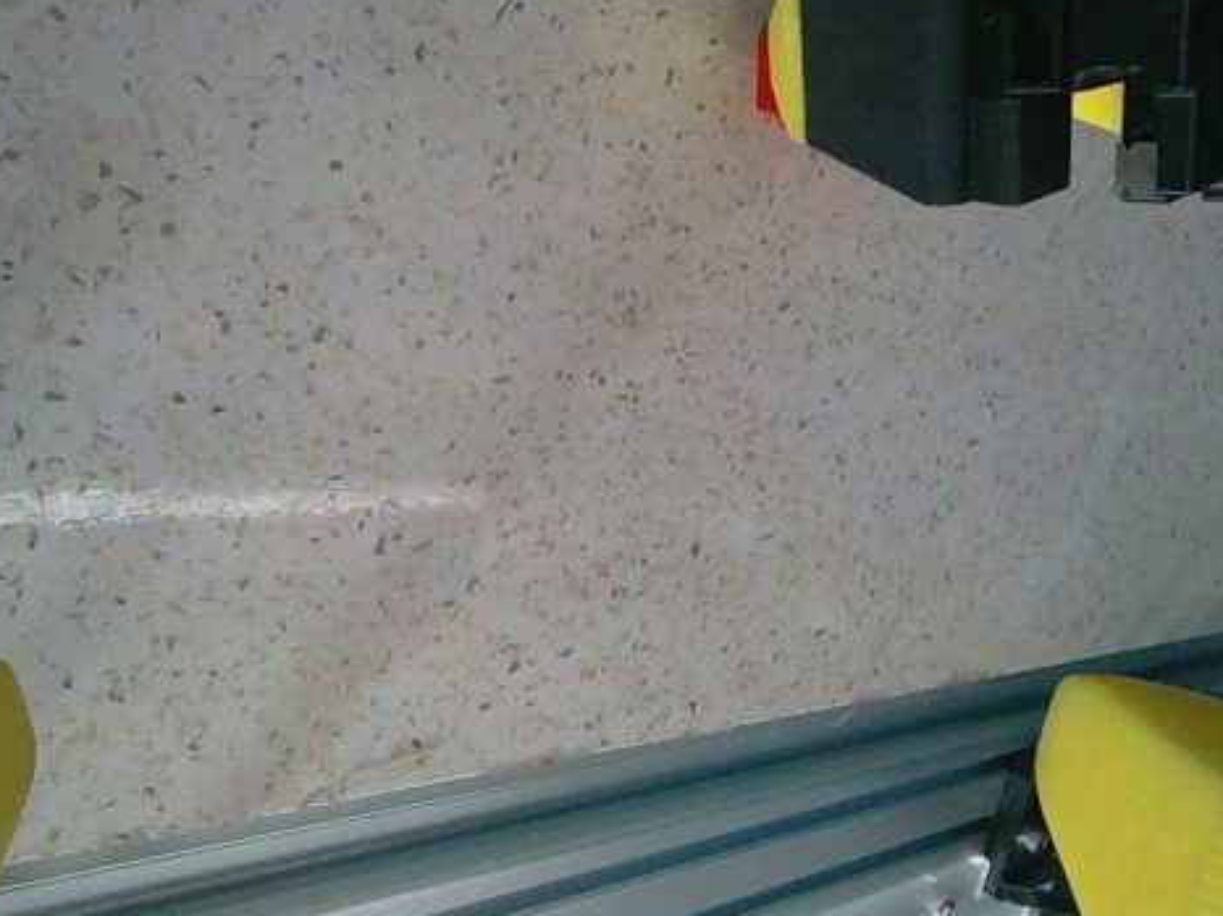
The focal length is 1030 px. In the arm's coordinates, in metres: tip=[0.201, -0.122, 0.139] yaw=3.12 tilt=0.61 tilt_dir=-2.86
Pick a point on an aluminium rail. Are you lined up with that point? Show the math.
Aluminium rail: pixel (675, 849)
Where the gripper would land if it went straight down: (163, 357)
Error right in the image: about 0.142 m
Error up in the image: about -0.191 m
Image right, in the arm's axes = (cos(yaw), sin(yaw)) = (cos(3.12), sin(3.12)) = (-1.000, 0.022)
Image up, in the arm's axes = (-sin(yaw), cos(yaw)) = (-0.022, -1.000)
Move = error right * image right + error up * image up = 0.142 * (-1.000, 0.022) + (-0.191) * (-0.022, -1.000) = (-0.138, 0.194) m
Target = tip + move = (0.201, -0.122) + (-0.138, 0.194) = (0.063, 0.072) m
Length of the move = sqrt((-0.138)^2 + 0.194^2) = 0.238 m
Lined up (within 0.02 m)? 0.238 >= 0.02, so no
